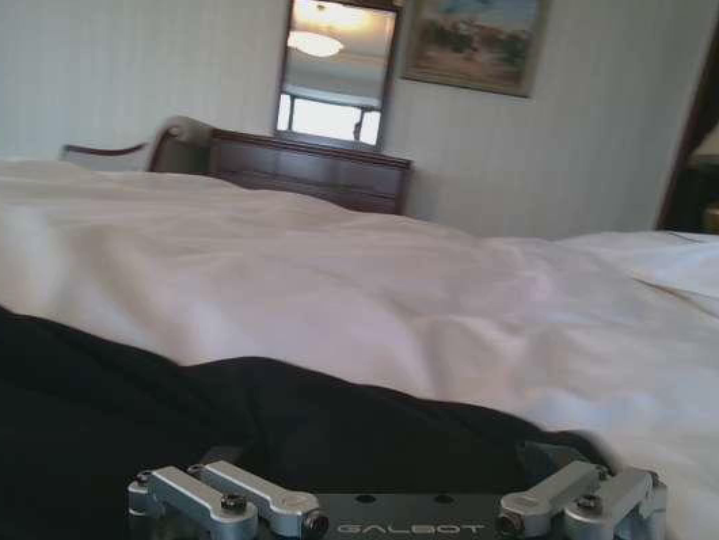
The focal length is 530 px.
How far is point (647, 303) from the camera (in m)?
0.57
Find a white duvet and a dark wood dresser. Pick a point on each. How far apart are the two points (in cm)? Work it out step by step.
White duvet: pixel (658, 342), depth: about 35.5 cm
Dark wood dresser: pixel (362, 181), depth: about 300.6 cm
Difference in the image plane: about 86.7 cm
Depth difference = 300.6 - 35.5 = 265.1 cm
Distance = sqrt(difference in the image plane^2 + depth difference^2) = sqrt(86.7^2 + 265.1^2) = 278.9 cm
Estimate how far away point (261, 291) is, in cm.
33.3
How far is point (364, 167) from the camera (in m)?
2.99
